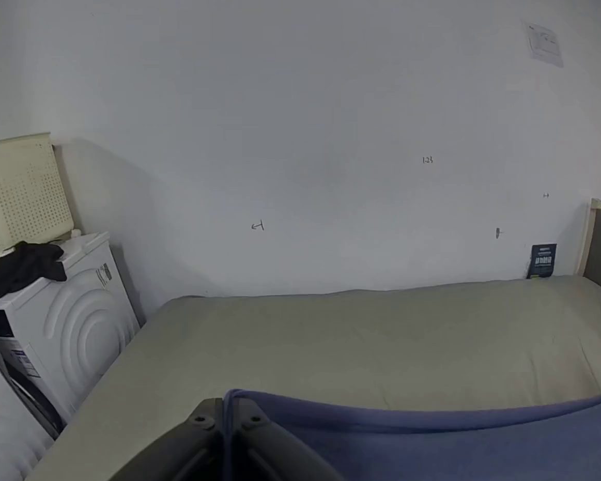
- The spot at pixel [66, 82] is how far from the camera in cm?
= 85.8
- What's the distance to the spot at pixel [289, 244] from the camera position in cm?
= 110.9
- What is the distance between the camera and the spot at pixel [58, 183] in cm?
= 92.4
